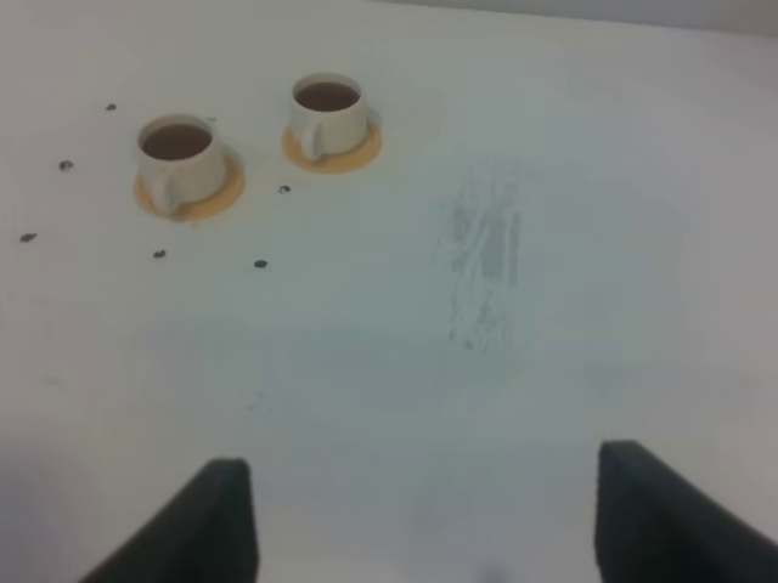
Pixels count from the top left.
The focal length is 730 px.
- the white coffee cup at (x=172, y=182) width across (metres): 0.056
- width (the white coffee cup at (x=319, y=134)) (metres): 0.055
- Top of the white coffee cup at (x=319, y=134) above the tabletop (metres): 0.041
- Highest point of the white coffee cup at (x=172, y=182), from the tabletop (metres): 0.044
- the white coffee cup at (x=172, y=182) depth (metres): 0.482
